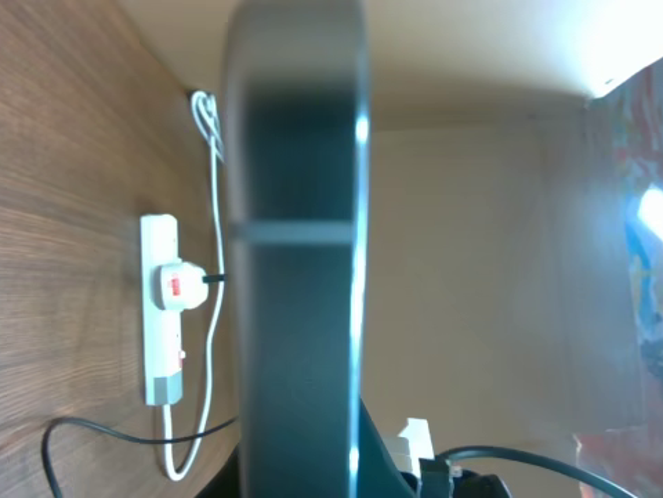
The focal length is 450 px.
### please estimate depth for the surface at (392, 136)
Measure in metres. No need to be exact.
0.90 metres.

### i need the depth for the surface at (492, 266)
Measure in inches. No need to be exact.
36 inches.

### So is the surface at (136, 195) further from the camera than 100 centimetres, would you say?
No.

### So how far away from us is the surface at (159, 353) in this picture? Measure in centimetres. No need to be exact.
46 centimetres.

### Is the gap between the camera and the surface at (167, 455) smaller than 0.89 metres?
Yes.

